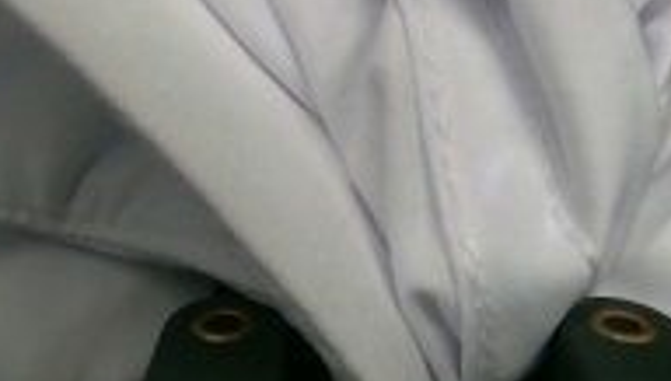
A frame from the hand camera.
1. For this image, determine the depth of the point at (x=515, y=340).
a) 8.0 cm
b) 16.0 cm
c) 3.9 cm
a
2. Depth to the point at (x=463, y=204), please.
a) 8.2 cm
b) 4.2 cm
c) 2.2 cm
a
3. Depth of the point at (x=550, y=54) from the viewer?
a) 26.9 cm
b) 15.2 cm
c) 8.6 cm
d) 47.5 cm
c
